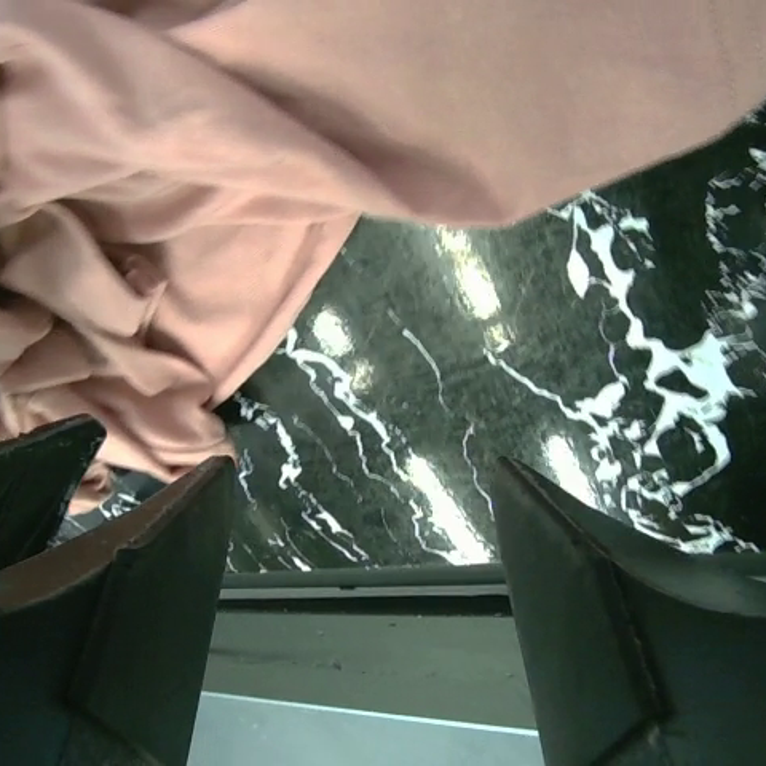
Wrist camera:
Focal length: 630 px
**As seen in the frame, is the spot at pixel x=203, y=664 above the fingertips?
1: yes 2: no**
2

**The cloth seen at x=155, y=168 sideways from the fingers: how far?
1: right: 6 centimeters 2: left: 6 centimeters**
2

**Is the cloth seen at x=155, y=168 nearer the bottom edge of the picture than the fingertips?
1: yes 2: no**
2

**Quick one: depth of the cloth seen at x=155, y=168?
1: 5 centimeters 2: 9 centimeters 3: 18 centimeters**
3

